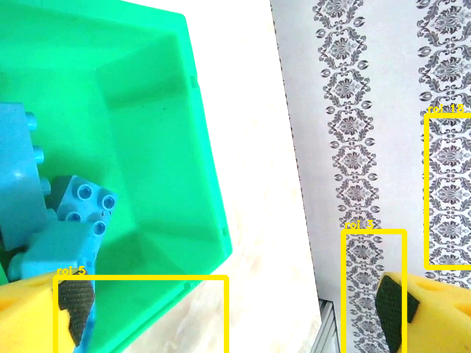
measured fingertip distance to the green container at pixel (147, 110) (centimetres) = 12
